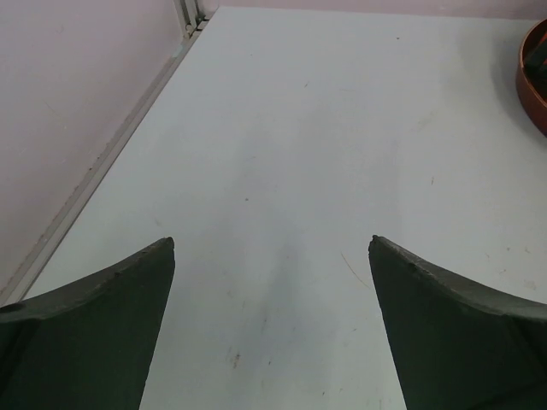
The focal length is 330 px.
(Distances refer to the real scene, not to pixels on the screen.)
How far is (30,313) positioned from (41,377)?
0.01m

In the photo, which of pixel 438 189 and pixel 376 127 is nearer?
pixel 438 189

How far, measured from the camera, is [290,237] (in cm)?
26.2

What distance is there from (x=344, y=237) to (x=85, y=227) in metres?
0.22

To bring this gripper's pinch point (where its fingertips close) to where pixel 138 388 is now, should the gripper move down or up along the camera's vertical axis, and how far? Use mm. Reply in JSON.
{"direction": "down", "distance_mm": 44}

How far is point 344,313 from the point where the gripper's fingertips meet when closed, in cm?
10.6

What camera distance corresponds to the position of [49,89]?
1.053ft

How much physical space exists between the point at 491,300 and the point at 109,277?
10.4 centimetres

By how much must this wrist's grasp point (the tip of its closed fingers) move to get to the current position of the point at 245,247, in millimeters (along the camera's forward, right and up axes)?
(111, -21, -17)

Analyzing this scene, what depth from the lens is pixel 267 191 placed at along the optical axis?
291mm

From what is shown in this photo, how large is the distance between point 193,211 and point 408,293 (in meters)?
0.21

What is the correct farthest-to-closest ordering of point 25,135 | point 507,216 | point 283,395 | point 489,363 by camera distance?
1. point 25,135
2. point 507,216
3. point 283,395
4. point 489,363

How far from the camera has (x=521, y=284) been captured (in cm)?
22.5

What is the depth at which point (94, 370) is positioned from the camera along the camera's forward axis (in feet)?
0.28

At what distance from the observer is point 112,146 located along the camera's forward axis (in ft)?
1.28

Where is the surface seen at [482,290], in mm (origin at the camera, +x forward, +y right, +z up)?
(86, 55, -23)

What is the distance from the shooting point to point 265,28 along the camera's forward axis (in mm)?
454

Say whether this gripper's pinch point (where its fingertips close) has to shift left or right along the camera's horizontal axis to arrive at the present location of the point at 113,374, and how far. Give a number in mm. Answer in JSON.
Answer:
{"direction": "left", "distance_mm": 44}

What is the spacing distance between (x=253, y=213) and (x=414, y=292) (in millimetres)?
187

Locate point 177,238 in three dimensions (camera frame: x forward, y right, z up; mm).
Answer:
(270, -79, -29)

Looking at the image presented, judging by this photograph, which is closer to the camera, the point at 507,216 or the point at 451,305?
the point at 451,305

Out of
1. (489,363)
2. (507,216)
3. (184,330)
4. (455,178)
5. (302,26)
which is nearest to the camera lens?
(489,363)

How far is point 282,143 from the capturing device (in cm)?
32.4

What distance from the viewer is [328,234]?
0.857ft

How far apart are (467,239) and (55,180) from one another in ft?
1.27

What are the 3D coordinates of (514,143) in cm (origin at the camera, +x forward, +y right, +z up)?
(30.1, 21.9, 5.4)
